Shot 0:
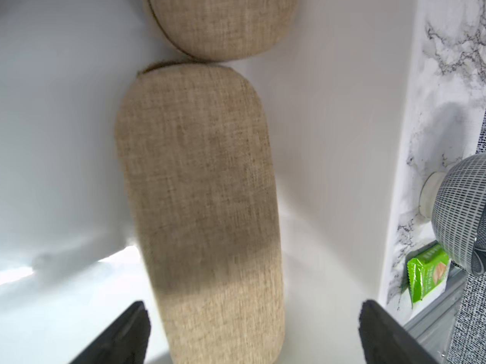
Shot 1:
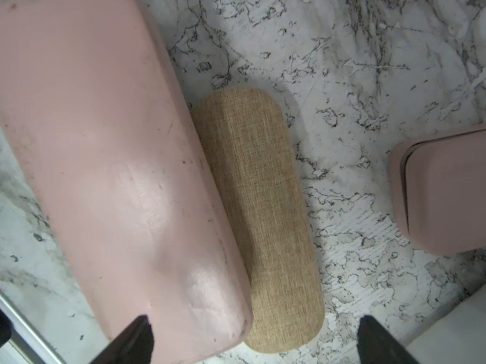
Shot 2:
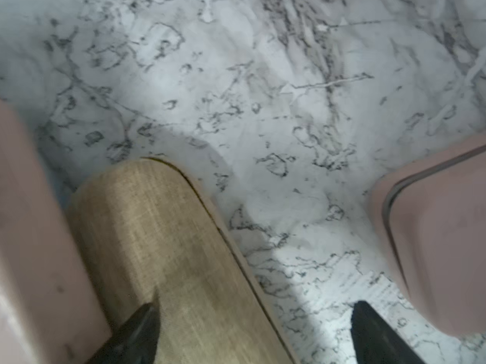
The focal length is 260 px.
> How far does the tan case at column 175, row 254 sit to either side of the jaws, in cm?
3.3 centimetres to the left
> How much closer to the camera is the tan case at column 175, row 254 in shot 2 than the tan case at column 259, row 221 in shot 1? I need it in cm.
3.3 centimetres
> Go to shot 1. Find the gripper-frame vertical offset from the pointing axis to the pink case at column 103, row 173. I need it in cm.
4.5 centimetres up
